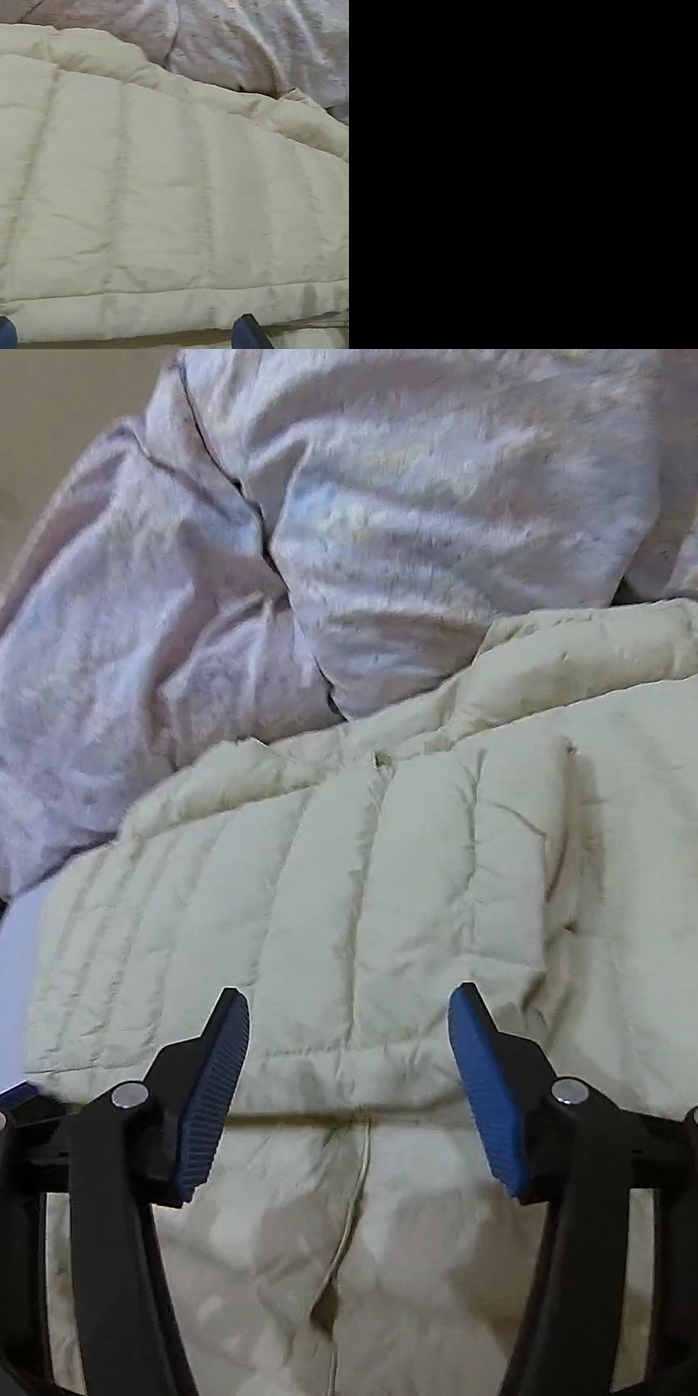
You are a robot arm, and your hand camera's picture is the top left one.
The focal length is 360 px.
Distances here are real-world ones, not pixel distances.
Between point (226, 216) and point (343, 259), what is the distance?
9.5 centimetres

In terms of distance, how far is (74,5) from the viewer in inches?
11.53

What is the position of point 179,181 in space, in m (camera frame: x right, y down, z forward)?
(0.003, 0.004, 0.202)

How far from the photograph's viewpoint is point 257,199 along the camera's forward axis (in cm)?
22.1

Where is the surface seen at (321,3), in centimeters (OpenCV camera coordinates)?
(16.6, -19.4, 34.7)

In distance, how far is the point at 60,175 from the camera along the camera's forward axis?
175 millimetres

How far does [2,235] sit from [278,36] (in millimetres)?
328

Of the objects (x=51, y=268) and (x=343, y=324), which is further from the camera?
(x=343, y=324)

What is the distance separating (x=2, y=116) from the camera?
18.6cm

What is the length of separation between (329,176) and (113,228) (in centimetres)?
20.2

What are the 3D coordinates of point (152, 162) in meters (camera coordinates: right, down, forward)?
(-0.013, -0.007, 0.205)

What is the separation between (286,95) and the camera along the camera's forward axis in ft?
1.22

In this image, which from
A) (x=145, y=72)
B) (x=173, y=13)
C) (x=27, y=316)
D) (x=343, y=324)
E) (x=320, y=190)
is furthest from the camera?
(x=173, y=13)

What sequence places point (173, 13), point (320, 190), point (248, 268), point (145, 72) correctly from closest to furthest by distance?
point (248, 268)
point (320, 190)
point (145, 72)
point (173, 13)

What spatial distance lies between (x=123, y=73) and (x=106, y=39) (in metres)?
0.04

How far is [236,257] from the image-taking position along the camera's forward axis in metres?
0.19

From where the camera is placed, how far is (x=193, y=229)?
0.605ft

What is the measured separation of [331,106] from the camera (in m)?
0.43

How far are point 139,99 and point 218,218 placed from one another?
10.0 cm

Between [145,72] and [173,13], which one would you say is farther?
[173,13]

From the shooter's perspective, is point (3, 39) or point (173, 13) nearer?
point (3, 39)

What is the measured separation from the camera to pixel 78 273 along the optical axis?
143 mm

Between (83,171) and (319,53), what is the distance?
12.58 inches
